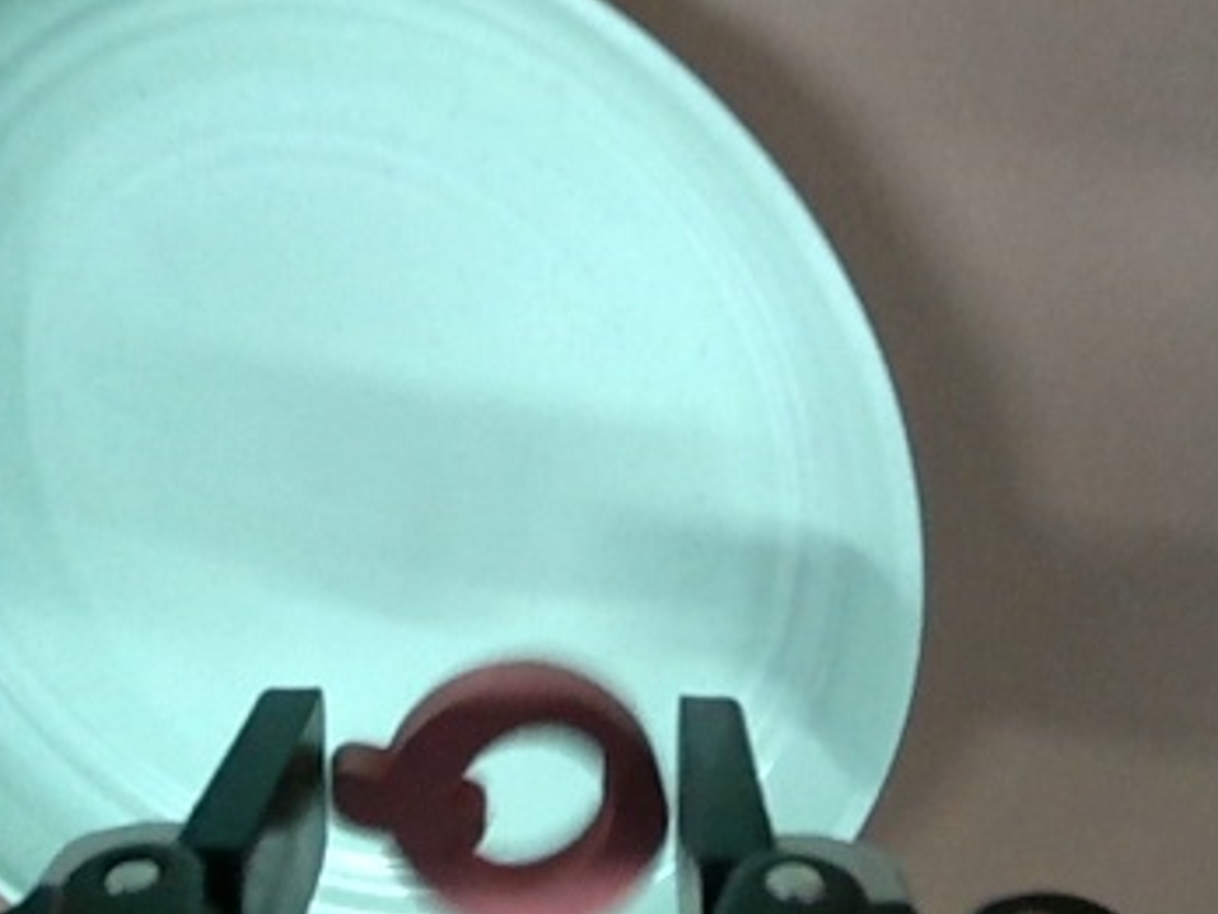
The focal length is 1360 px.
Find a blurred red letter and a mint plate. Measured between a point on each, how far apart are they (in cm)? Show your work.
Blurred red letter: pixel (519, 810), depth: about 23.4 cm
Mint plate: pixel (260, 348), depth: about 22.6 cm
Difference across the image: about 9.1 cm
Depth difference = 23.4 - 22.6 = 0.8 cm
Total distance = sqrt(difference across the image^2 + depth difference^2) = sqrt(9.1^2 + 0.8^2) = 9.1 cm
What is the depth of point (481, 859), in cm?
15.4
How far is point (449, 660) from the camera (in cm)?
23.3
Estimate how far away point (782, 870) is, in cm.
11.9
